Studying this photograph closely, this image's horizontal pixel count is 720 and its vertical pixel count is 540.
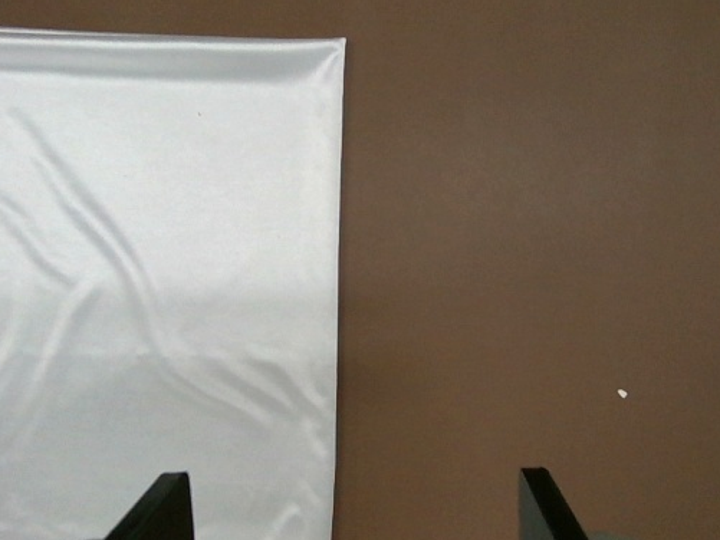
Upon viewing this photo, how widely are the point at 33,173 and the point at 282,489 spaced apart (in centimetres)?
41.9

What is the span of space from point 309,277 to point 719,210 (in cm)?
42.3

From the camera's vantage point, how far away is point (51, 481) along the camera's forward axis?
616mm

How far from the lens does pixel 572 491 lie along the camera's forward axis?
1.882 ft

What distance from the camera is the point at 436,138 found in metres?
0.559

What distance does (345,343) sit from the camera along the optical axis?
22.92 inches

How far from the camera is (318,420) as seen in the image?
0.585 metres

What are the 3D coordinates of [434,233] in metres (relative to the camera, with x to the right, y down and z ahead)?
(0.077, -0.037, 0.566)

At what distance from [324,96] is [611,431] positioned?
457 mm

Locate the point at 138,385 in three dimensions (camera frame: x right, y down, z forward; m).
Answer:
(-0.233, 0.122, 0.600)

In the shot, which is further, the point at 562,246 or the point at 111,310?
the point at 111,310

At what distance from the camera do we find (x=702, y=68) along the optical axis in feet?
1.744

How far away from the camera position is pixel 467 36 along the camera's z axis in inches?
21.61

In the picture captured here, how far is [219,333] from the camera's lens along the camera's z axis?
0.589 meters

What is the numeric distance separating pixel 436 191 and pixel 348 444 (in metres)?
0.281

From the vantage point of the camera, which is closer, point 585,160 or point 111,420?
point 585,160

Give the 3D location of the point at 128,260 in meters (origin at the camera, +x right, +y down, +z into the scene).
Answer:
(-0.239, -0.010, 0.591)

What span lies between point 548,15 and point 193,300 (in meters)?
0.462

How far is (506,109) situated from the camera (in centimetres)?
55.1

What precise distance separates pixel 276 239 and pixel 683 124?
0.427 m

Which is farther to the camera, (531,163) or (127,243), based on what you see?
(127,243)
